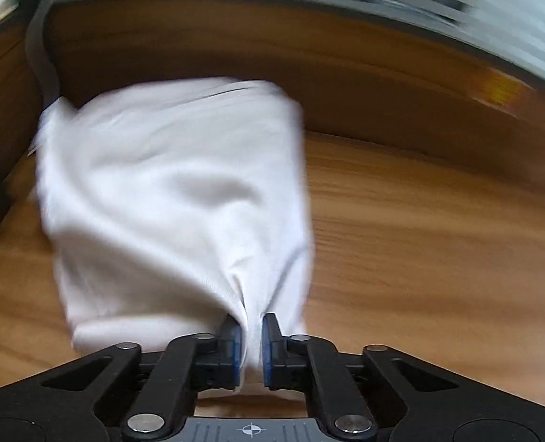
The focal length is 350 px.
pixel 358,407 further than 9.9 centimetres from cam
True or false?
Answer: False.
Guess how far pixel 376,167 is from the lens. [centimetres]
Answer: 32.7 centimetres from the camera.
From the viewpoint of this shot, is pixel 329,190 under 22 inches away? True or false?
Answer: True.
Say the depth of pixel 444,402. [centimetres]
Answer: It's about 6.2 centimetres away.
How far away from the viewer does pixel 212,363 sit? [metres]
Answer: Estimated at 0.092 metres.
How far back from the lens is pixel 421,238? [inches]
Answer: Around 10.9 inches.
